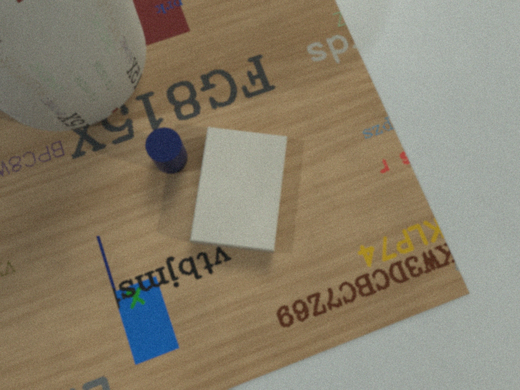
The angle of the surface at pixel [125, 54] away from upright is 2°.
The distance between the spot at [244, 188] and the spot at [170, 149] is 1.9 inches.
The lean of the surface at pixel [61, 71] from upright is 2°.
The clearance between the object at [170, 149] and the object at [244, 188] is 0.4 inches.
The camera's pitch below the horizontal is 77°.
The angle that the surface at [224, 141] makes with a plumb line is 90°.
